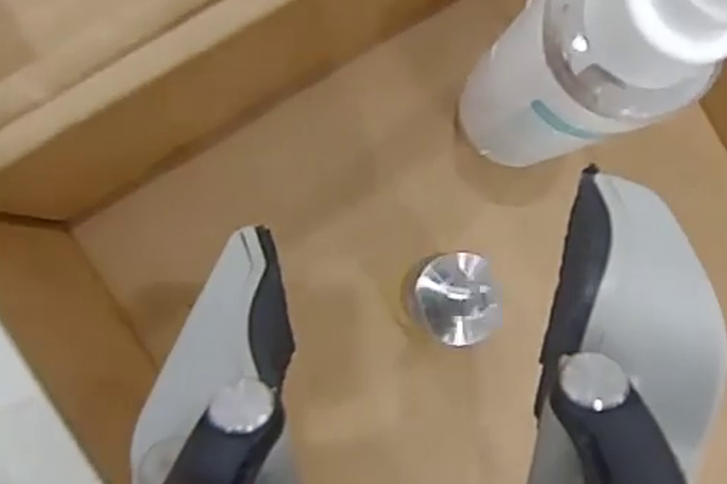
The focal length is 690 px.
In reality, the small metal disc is 2.6 cm wide.
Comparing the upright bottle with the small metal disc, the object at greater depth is the small metal disc.
